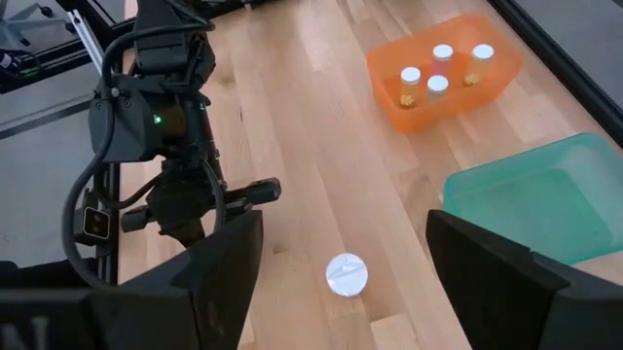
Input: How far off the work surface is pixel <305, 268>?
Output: It's 0.0 centimeters up.
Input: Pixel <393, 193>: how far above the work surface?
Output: Its height is 0.0 centimeters.
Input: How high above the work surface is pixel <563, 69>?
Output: It's 2.1 centimeters up.
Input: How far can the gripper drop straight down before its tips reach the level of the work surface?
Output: The tips are 31.8 centimeters up.
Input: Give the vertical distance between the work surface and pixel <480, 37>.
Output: Its height is 5.1 centimeters.
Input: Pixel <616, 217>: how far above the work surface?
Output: It's 1.6 centimeters up.
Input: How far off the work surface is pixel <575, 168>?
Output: Its height is 1.7 centimeters.
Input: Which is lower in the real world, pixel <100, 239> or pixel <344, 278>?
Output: Pixel <100, 239> is lower.
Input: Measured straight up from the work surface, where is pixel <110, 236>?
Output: Its height is 1.5 centimeters.
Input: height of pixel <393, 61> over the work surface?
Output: It's 3.4 centimeters up.
